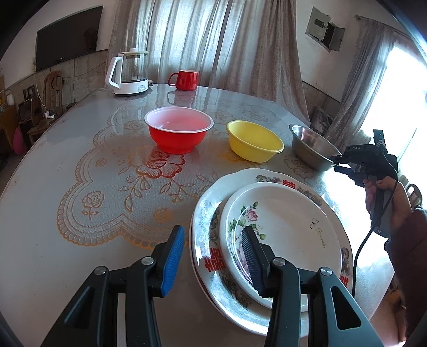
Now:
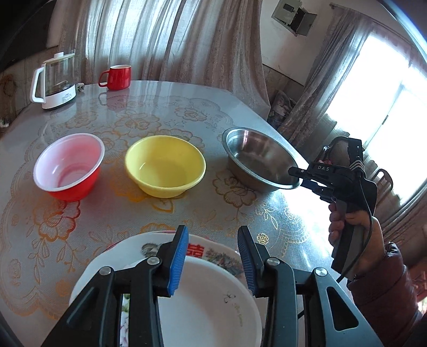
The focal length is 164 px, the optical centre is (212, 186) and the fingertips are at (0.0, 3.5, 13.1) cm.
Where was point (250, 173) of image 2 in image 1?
[313, 150]
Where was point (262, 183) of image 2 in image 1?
[321, 160]
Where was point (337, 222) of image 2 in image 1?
[371, 187]
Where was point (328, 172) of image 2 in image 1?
[360, 150]
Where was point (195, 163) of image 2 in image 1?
[275, 142]
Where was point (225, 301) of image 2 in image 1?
[310, 227]
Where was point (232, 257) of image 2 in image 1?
[313, 194]
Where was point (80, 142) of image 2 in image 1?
[183, 112]
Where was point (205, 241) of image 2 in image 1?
[295, 181]
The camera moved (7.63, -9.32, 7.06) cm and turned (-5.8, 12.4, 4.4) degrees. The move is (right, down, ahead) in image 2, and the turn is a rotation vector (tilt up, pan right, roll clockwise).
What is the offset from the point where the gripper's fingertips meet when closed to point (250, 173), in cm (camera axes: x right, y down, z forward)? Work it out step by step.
Match in image 1: (313, 150)
Lens distortion: too large to triangulate
Estimated depth ~ 25.1 cm
Right of the camera = (x - centre x) * depth / focal length = (250 - 212) * 25.1 / 164 = 5.8 cm
Down from the camera = (y - centre y) * depth / focal length = (173 - 186) * 25.1 / 164 = -2.0 cm
Offset = (right, down, depth) - fingertips = (5.8, -2.0, 25.1) - (0.0, 3.5, 13.1) = (5.8, -5.5, 12.0) cm
Between the fingers? no
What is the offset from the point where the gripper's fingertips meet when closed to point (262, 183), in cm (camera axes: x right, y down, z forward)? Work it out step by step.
Match in image 1: (321, 160)
Lens distortion: too large to triangulate
Estimated depth ~ 26.1 cm
Right of the camera ~ 8.3 cm
Down from the camera ~ -0.4 cm
Offset = (right, down, depth) - fingertips = (8.3, -0.4, 26.1) - (0.0, 3.5, 13.1) = (8.3, -3.9, 13.0) cm
Between the fingers? no
